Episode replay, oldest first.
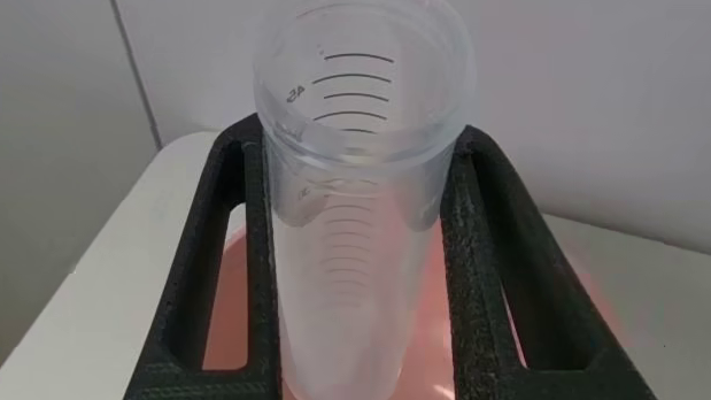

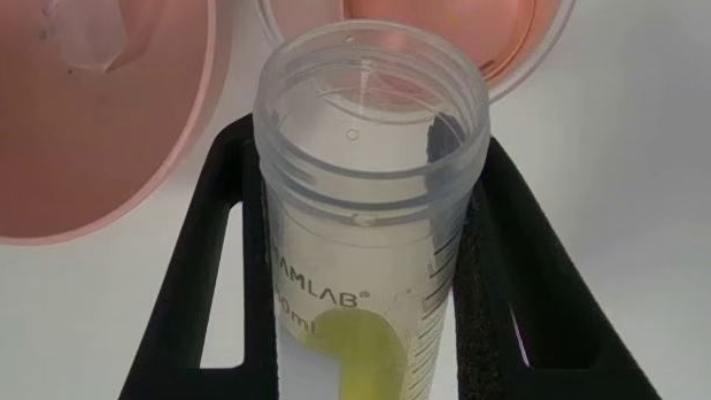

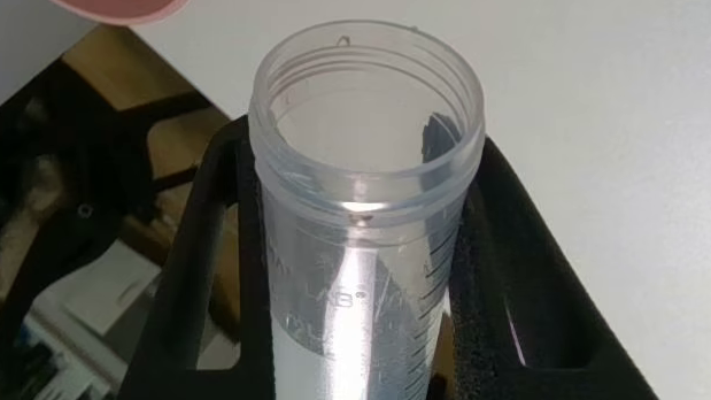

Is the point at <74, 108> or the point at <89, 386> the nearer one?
the point at <74, 108>
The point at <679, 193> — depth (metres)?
about 0.280 m
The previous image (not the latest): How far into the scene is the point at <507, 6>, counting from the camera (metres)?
about 0.275 m
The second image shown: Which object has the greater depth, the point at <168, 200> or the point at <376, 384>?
the point at <168, 200>
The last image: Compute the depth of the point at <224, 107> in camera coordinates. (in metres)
about 0.399 m
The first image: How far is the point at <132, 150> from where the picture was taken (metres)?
about 0.460 m
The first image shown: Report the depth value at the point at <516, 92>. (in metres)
about 0.325 m
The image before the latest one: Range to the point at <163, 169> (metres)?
about 0.229 m
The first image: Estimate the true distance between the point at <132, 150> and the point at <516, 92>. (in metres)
about 0.250 m
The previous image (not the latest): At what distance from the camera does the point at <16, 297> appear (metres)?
about 0.338 m
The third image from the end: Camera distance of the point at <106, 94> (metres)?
about 0.424 m
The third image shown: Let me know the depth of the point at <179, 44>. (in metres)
about 0.379 m
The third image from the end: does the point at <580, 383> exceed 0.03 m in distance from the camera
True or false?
true
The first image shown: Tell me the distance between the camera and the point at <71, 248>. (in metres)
about 0.613 m
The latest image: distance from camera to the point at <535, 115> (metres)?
about 0.289 m
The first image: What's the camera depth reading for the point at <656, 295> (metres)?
about 0.346 m
